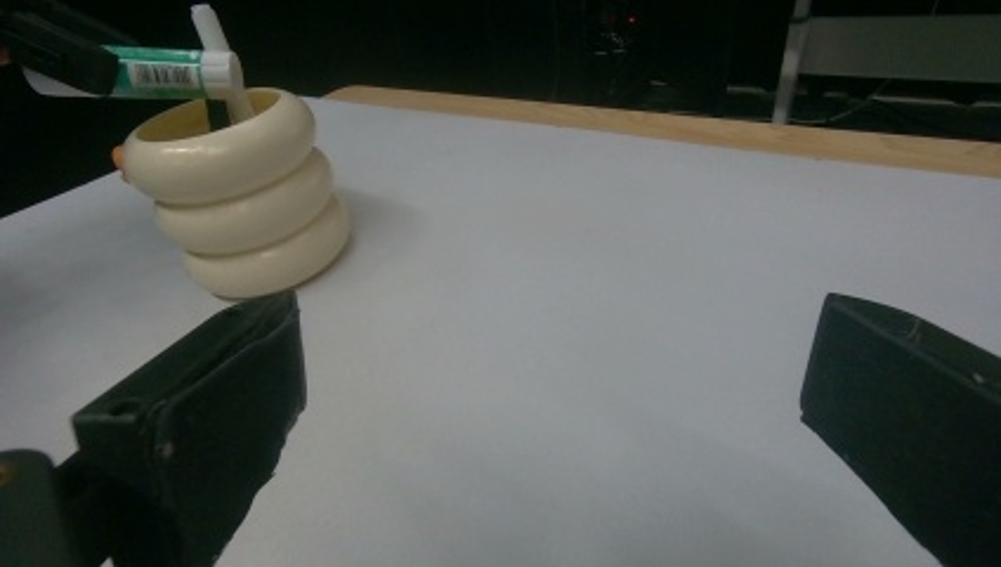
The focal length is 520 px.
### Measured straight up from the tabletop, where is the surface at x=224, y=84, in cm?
about 11.1 cm

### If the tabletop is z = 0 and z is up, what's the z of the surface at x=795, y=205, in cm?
about 0.0 cm

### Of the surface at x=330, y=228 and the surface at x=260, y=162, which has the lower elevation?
the surface at x=330, y=228

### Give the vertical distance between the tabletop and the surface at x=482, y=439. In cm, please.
about 0.0 cm

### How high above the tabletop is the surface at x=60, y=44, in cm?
about 14.6 cm

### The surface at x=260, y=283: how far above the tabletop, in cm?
about 1.6 cm

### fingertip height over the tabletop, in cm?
about 10.3 cm

